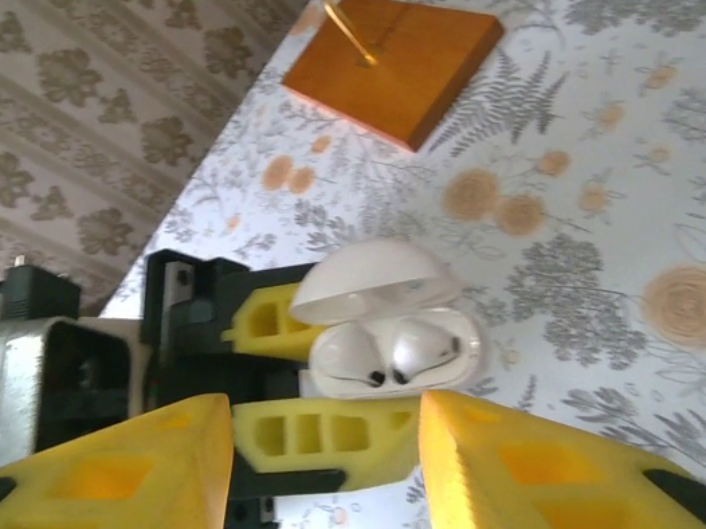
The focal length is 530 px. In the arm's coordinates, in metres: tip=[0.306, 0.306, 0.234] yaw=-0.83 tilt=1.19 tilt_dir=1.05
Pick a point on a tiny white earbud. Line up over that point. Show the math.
Tiny white earbud: at (424, 347)
Spot straight below the gripper: (625, 527)
Offset right in the image ≈ 0.003 m
Offset up in the image ≈ 0.024 m
Image right, in the arm's axes = (cos(yaw), sin(yaw)) = (cos(-0.83), sin(-0.83)) = (0.675, -0.738)
Image up, in the arm's axes = (-sin(yaw), cos(yaw)) = (0.738, 0.675)
Move = offset right × image right + offset up × image up = 0.003 × (0.675, -0.738) + 0.024 × (0.738, 0.675) = (0.020, 0.014) m
Target = tip + move = (0.306, 0.306) + (0.020, 0.014) = (0.326, 0.320) m
Distance to move = √(0.020² + 0.014²) = 0.024 m
Lined up to begin with (within 0.02 m)? 0.024 ≥ 0.02, so no
